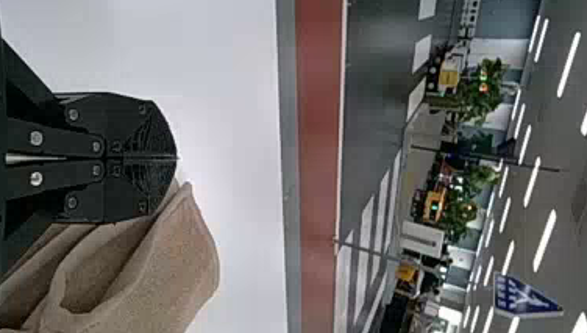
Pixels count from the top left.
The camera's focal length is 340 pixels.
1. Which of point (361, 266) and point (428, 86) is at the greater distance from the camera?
Point (428, 86)
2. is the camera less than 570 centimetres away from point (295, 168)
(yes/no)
Yes
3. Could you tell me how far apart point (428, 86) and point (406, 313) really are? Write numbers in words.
Five hundred eighty-nine centimetres
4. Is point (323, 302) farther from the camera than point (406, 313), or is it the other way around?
Point (406, 313)
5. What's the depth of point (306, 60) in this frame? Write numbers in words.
Two hundred thirty-seven centimetres
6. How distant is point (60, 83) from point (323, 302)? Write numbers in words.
Four hundred six centimetres
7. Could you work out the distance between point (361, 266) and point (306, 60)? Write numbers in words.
Three hundred eighty-nine centimetres
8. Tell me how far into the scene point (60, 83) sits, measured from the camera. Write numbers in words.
Twenty-four centimetres
